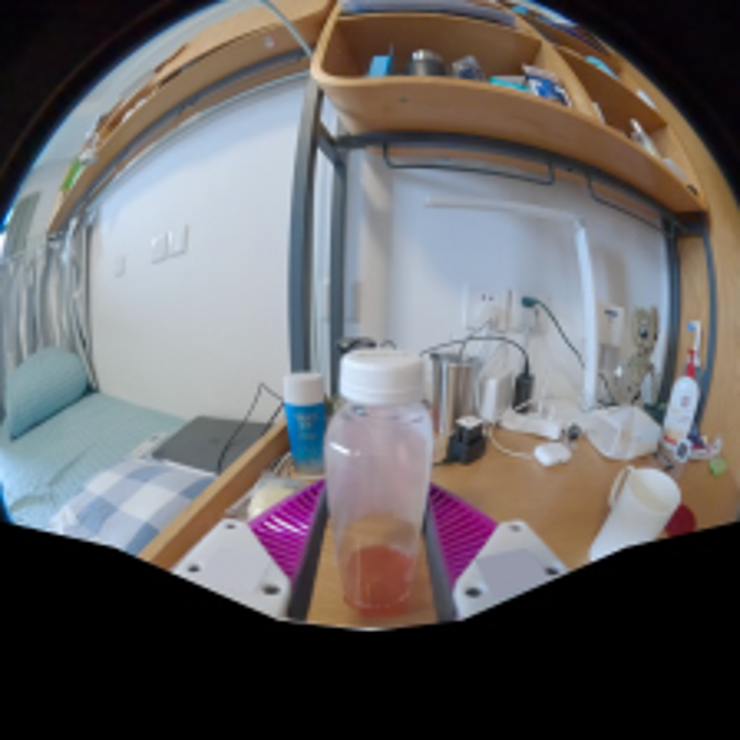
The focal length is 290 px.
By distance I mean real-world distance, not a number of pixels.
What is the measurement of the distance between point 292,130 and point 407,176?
1.081ft

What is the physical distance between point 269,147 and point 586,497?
91.1 cm

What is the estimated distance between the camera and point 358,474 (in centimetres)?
11.7

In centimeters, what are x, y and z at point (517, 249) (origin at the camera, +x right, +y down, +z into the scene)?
(28.1, -23.0, 47.2)

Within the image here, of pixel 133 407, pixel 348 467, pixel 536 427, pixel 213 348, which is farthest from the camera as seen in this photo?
pixel 133 407

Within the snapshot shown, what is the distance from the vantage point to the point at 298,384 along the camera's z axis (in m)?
0.306

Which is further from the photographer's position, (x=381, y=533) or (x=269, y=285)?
(x=269, y=285)

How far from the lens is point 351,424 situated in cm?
12.1

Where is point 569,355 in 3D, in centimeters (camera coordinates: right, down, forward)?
(41.3, -2.9, 49.6)

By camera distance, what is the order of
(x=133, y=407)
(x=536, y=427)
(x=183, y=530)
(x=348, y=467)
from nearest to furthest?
(x=348, y=467) < (x=183, y=530) < (x=536, y=427) < (x=133, y=407)

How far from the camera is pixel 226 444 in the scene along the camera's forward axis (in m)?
0.531

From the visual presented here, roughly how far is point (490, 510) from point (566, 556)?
110 millimetres

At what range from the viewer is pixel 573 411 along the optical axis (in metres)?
0.459

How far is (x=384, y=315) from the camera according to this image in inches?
21.83

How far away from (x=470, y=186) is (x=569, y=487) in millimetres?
543

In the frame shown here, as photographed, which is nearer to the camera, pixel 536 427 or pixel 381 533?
pixel 381 533

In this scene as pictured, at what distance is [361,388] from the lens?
0.392ft

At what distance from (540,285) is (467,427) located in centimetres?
33.9

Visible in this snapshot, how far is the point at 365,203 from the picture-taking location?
50.7 cm

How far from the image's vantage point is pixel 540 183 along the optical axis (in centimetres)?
33.1

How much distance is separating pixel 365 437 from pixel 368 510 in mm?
36

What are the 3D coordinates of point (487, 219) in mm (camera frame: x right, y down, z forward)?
(223, -287, 470)

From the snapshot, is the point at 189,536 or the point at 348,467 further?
the point at 189,536
